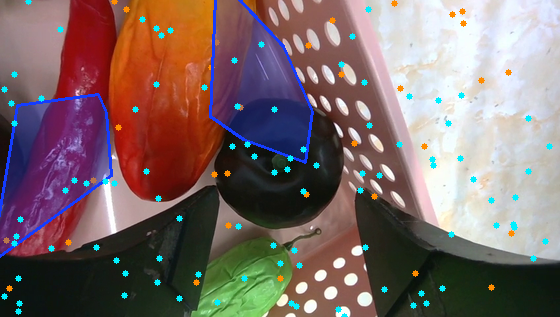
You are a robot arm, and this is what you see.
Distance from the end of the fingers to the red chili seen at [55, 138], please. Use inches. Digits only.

4

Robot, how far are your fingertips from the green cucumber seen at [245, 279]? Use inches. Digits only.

2

